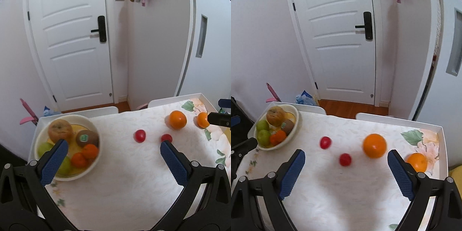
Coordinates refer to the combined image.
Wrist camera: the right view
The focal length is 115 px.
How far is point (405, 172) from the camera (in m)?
0.072
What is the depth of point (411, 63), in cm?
36.0
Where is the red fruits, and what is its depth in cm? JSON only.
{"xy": [325, 142], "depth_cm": 29.4}
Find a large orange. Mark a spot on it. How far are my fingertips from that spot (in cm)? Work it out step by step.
Where the fingertips would meet: at (346, 151), depth ≈ 12.9 cm
Large orange: at (374, 145), depth ≈ 24.6 cm
Forward = object depth - fingertip depth = 24.6 - 12.9 = 11.7 cm
Right of the fingertips ≈ 6.4 cm
Down from the fingertips ≈ 2.1 cm
Straight-line distance = sqrt(forward^2 + right^2 + down^2) = sqrt(11.7^2 + 6.4^2 + 2.1^2) = 13.5 cm
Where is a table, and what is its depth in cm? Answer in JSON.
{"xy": [344, 198], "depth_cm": 21.4}
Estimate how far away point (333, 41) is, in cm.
92.9
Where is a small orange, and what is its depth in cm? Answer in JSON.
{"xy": [417, 161], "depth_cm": 20.4}
